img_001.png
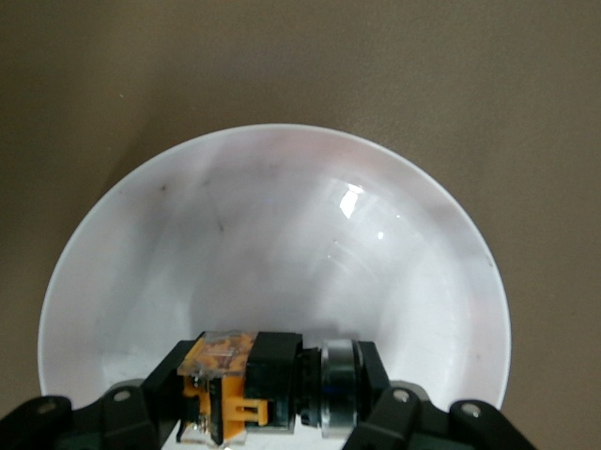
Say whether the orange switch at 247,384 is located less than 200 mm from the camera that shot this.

yes

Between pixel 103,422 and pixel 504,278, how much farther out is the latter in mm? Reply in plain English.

The camera's distance to pixel 504,278 is greater than its distance to pixel 103,422 by 60 mm.

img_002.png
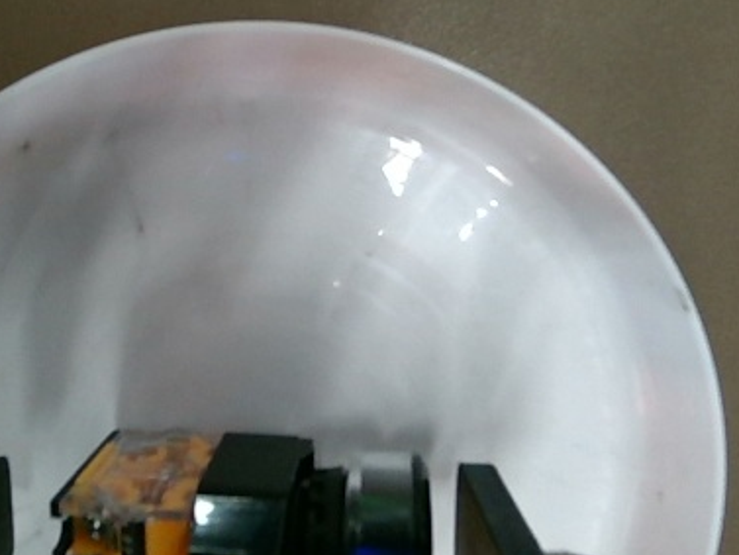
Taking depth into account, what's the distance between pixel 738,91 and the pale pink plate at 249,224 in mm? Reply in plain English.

Pixel 738,91 and the pale pink plate at 249,224 are 108 mm apart.

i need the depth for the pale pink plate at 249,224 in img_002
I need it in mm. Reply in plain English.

The camera is separated from the pale pink plate at 249,224 in img_002 by 154 mm.

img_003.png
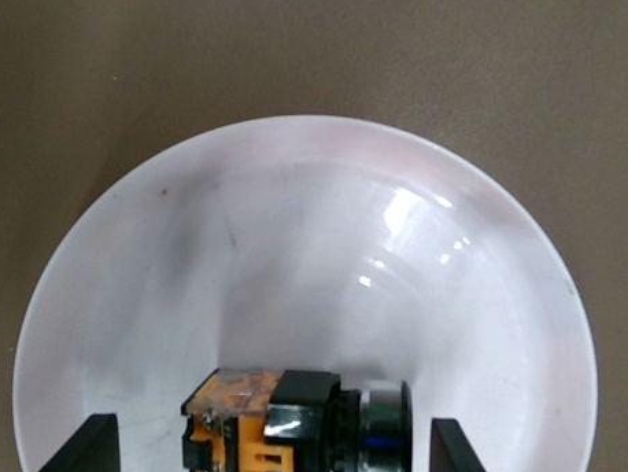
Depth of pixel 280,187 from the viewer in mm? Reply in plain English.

In camera coordinates, pixel 280,187 has a depth of 172 mm.

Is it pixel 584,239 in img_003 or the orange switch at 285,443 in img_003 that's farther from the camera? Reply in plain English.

Comparing the orange switch at 285,443 in img_003 and pixel 584,239 in img_003, the more distant object is pixel 584,239 in img_003.

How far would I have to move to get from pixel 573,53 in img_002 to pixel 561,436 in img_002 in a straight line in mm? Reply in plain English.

distance from pixel 573,53 in img_002 to pixel 561,436 in img_002 is roughly 81 mm

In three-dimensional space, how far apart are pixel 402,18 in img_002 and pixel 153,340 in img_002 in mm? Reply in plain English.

Pixel 153,340 in img_002 lies at a distance from pixel 402,18 in img_002 of about 85 mm.

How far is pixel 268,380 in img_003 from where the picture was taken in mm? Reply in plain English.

The scene depth at pixel 268,380 in img_003 is 168 mm.

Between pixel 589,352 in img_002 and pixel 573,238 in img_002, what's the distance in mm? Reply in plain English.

Measured in 3D, the distance from pixel 589,352 in img_002 to pixel 573,238 in img_002 is 26 mm.

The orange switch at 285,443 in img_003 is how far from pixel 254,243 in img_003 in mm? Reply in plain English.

The direct distance between pixel 254,243 in img_003 and the orange switch at 285,443 in img_003 works out to 64 mm.

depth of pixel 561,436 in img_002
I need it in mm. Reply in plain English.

The range from the camera to pixel 561,436 in img_002 is 171 mm.

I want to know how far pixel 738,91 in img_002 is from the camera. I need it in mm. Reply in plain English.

Judging by eye, pixel 738,91 in img_002 is 167 mm from the camera.

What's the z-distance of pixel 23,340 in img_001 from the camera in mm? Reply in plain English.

Looking through the camera, pixel 23,340 in img_001 is about 155 mm away.

